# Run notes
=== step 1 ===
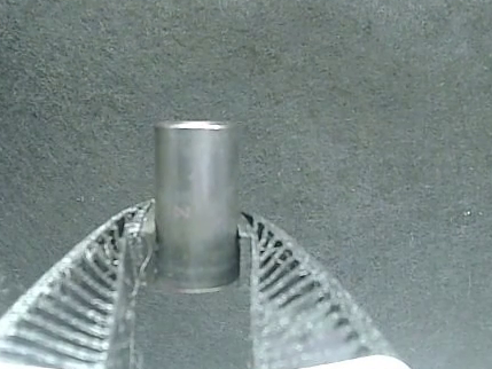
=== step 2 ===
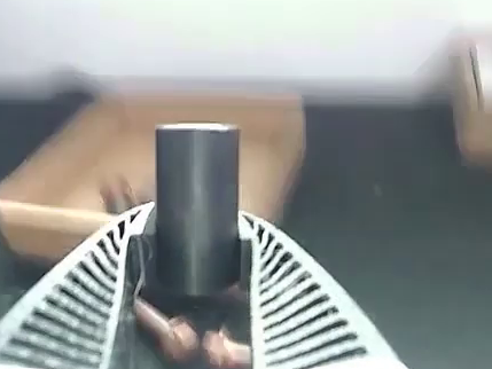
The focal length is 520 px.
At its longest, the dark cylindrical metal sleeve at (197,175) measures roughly 3.7 centimeters.
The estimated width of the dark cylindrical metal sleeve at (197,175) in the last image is 1.8 centimeters.
